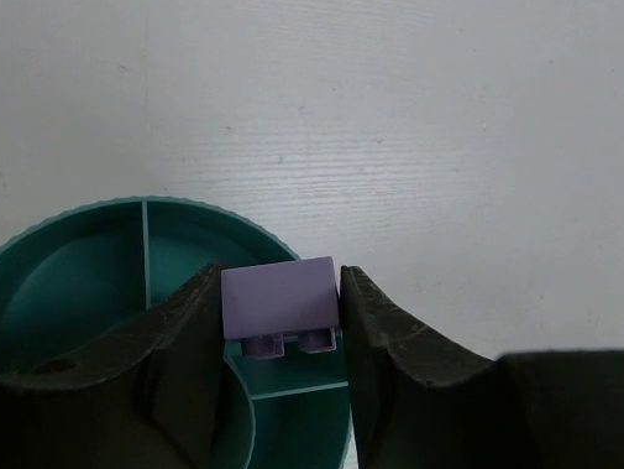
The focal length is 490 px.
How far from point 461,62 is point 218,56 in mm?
163

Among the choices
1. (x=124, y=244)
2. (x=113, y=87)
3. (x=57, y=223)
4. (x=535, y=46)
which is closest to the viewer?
(x=57, y=223)

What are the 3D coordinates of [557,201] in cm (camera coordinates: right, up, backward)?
(17.4, 2.4, -34.4)

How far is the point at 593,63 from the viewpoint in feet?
1.180

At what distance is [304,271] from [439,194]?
7.99 inches

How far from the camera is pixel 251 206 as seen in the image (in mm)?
275

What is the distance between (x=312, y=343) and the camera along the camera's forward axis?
133mm

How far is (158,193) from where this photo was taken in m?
0.260

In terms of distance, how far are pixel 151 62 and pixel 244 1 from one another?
0.217 feet

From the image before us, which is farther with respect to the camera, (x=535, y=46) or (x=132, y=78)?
(x=535, y=46)

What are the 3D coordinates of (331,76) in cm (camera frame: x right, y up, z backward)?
(1.2, 9.7, -29.3)

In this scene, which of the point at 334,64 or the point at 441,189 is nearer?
the point at 334,64

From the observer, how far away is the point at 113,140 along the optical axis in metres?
0.253

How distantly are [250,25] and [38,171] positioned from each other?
0.465 feet

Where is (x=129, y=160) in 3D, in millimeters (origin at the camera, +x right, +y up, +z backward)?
(-98, 40, -255)

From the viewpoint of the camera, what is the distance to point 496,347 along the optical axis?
1.062 feet

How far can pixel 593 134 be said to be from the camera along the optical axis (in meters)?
0.357

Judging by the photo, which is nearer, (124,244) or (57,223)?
(57,223)

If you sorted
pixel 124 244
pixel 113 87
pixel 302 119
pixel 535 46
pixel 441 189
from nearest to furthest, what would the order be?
pixel 124 244, pixel 113 87, pixel 302 119, pixel 441 189, pixel 535 46

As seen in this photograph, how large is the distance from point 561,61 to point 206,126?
0.263m

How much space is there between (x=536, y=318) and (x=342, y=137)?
18.3cm

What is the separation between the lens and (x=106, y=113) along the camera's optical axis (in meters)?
0.252

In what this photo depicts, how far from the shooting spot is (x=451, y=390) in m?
0.045
